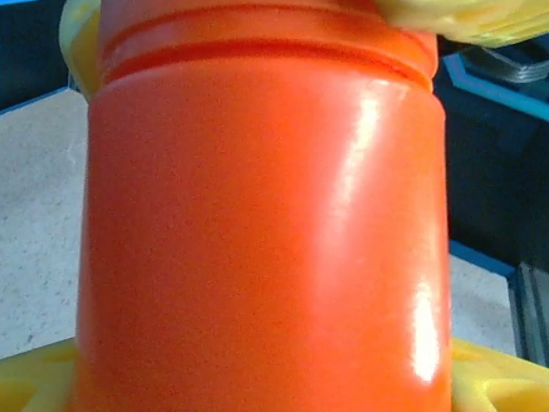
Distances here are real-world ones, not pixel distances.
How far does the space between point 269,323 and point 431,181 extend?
2.7cm

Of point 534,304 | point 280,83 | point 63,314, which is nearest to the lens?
point 280,83

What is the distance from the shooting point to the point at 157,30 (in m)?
0.05

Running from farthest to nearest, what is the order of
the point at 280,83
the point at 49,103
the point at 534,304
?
1. the point at 49,103
2. the point at 534,304
3. the point at 280,83

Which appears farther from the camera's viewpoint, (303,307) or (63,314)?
(63,314)

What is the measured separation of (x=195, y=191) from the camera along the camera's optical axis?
0.05 metres

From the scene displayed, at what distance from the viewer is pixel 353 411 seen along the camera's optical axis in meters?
0.05

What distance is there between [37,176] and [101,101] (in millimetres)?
564

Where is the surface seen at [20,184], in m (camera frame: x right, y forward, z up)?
(-0.289, 0.540, 0.025)

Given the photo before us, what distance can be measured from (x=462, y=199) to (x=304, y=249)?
2.246 ft

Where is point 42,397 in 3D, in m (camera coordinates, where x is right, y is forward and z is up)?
(-0.030, 0.062, -0.025)

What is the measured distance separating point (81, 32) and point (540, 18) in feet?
0.24

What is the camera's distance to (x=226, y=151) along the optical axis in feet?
0.16

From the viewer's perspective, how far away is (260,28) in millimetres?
50

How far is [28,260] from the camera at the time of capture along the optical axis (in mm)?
456

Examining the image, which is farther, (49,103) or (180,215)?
(49,103)

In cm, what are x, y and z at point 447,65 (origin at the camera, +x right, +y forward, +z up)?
(21.7, 61.4, 17.6)

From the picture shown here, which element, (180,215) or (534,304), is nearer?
(180,215)

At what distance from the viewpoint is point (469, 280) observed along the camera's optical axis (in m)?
0.63

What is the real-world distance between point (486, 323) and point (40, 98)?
2.231 feet

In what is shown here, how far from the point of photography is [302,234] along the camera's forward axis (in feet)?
0.17

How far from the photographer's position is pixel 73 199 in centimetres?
54.7

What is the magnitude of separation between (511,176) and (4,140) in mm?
656
